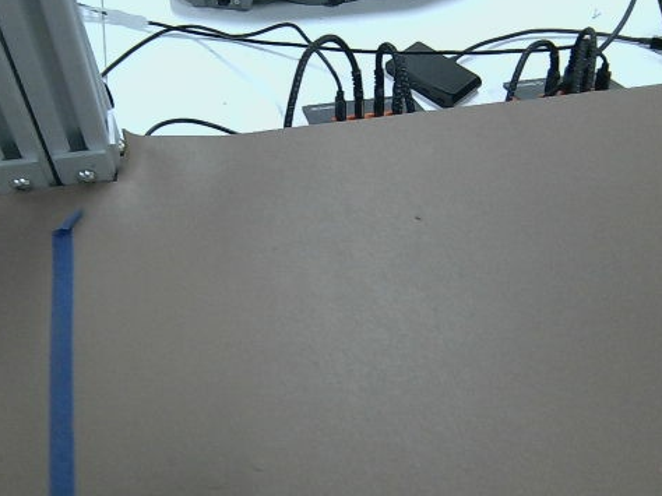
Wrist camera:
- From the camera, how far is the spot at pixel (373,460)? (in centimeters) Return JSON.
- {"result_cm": 27.3}
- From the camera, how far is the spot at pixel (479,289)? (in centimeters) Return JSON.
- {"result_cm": 32.7}
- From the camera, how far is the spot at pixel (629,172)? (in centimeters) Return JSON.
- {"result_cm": 38.3}
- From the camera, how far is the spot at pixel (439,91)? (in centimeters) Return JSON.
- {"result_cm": 55.6}
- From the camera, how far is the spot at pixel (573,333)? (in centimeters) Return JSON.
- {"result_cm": 31.7}
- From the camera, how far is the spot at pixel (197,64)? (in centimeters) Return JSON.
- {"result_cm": 57.1}
